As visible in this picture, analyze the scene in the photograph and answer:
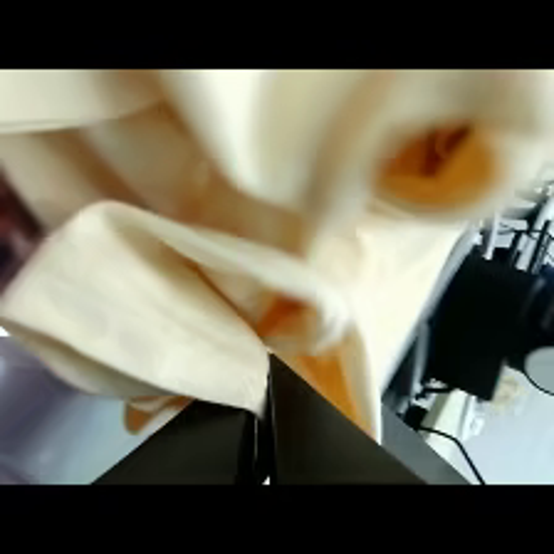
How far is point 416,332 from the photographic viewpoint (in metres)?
0.540

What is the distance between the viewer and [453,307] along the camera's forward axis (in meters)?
0.559

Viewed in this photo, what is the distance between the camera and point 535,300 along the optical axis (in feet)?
1.732

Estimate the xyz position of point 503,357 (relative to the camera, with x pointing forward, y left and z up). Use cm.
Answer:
(54.0, -22.3, -6.4)

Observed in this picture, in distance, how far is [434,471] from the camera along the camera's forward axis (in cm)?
41.2

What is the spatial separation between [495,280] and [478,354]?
0.237 feet

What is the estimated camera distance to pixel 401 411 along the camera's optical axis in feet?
2.037

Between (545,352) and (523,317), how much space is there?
3.4 cm

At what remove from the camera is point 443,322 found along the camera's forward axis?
569mm

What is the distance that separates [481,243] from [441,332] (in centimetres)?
11.0

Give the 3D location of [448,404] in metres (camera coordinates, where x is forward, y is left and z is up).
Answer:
(0.716, -0.230, -0.142)

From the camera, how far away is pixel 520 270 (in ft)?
1.826

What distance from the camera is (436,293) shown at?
1.780ft

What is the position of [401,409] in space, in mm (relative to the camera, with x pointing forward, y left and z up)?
(616, -149, -127)

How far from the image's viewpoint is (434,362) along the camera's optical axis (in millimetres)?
604
